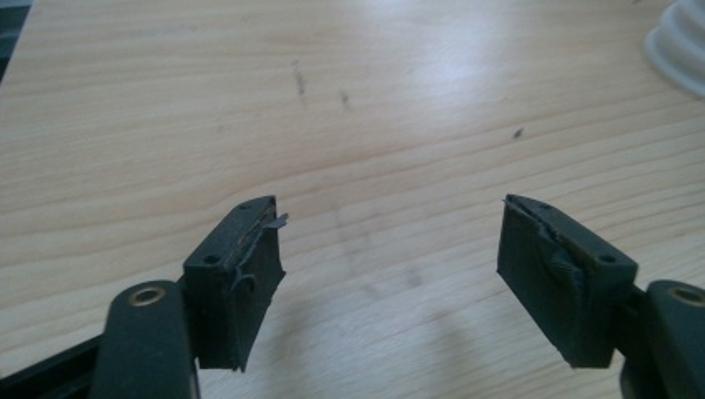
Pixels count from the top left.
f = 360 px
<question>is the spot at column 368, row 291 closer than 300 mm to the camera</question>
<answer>Yes.</answer>
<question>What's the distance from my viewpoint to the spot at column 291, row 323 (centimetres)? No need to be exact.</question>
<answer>It's 12 cm away.</answer>
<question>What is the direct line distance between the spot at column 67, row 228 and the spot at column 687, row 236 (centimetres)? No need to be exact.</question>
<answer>Around 25 cm.</answer>
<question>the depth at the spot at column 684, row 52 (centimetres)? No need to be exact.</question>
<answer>Somewhere near 20 cm.</answer>
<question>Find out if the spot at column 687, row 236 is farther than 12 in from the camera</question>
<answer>No.</answer>
